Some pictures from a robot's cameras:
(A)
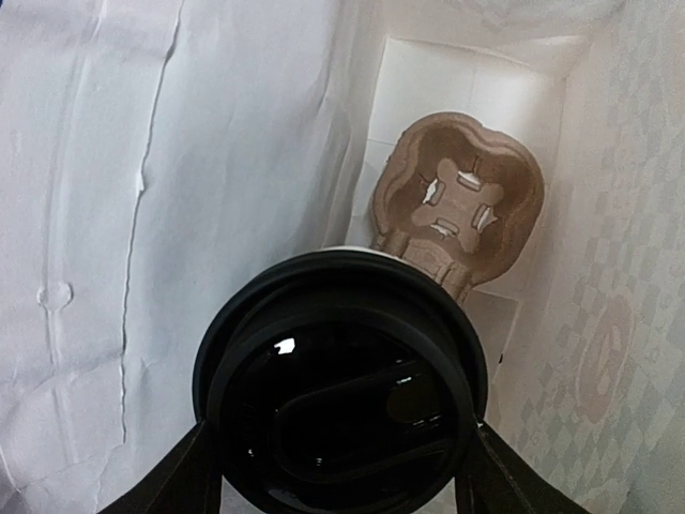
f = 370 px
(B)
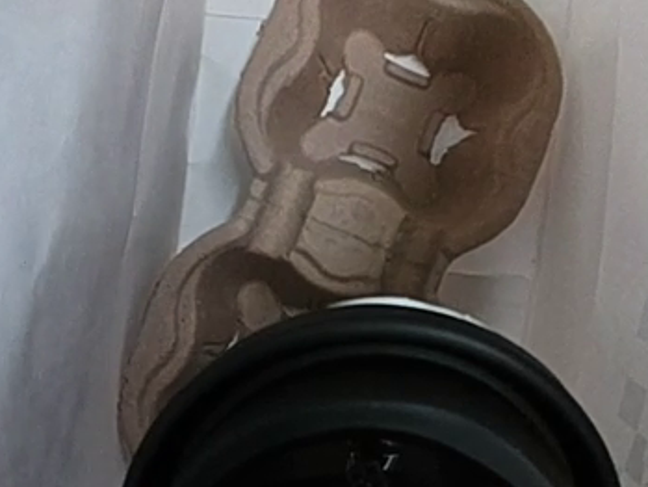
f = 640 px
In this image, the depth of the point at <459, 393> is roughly 8cm.
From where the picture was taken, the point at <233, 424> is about 8cm away.
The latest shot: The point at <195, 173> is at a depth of 26cm.
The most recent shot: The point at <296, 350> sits 9cm from the camera.
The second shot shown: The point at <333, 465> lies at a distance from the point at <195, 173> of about 20cm.
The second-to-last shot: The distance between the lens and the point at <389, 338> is 8cm.
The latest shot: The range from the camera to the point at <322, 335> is 9cm.
